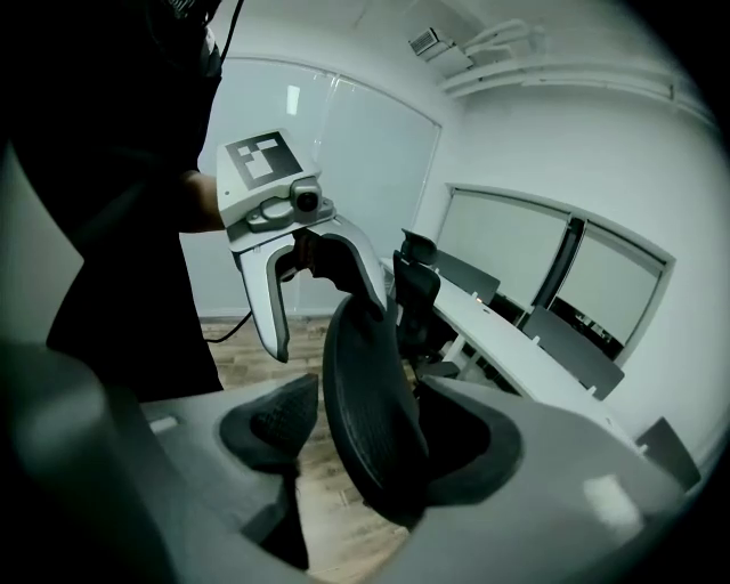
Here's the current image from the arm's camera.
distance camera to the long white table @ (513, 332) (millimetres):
1040
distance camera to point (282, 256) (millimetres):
133
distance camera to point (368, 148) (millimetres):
1336
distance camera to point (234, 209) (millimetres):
104
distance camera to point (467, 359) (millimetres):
1630
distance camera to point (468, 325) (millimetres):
1004
